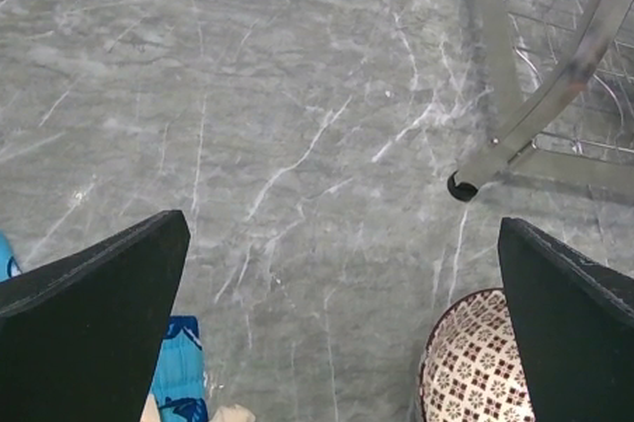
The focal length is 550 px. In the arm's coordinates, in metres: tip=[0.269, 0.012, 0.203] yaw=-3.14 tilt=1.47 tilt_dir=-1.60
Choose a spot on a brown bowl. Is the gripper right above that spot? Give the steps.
Brown bowl: pixel (477, 412)
Where the gripper would land: (241, 373)
Offset right in the picture ≈ 0.139 m
Offset up in the picture ≈ -0.013 m
Picture right, in the arm's axes = (cos(yaw), sin(yaw)) = (cos(-3.14), sin(-3.14)) = (-1.000, -0.002)
Picture up, in the arm's axes = (-sin(yaw), cos(yaw)) = (0.002, -1.000)
Move = offset right · picture right + offset up · picture up = 0.139 · (-1.000, -0.002) + (-0.013) · (0.002, -1.000) = (-0.139, 0.013) m
Goal = tip + move = (0.269, 0.012) + (-0.139, 0.013) = (0.130, 0.025) m
Distance to move = √((-0.139)² + 0.013²) = 0.140 m
Lined up (within 0.02 m)? 0.140 ≥ 0.02, so no
